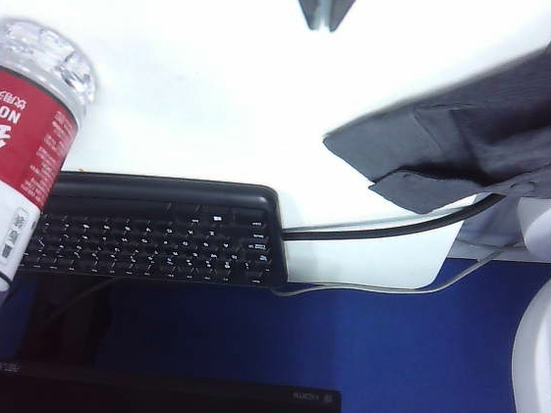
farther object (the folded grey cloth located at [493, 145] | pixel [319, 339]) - pixel [319, 339]
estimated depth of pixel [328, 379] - 495 millimetres
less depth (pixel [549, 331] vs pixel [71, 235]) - pixel [549, 331]
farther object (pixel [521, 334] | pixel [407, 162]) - pixel [521, 334]
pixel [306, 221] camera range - 395 millimetres
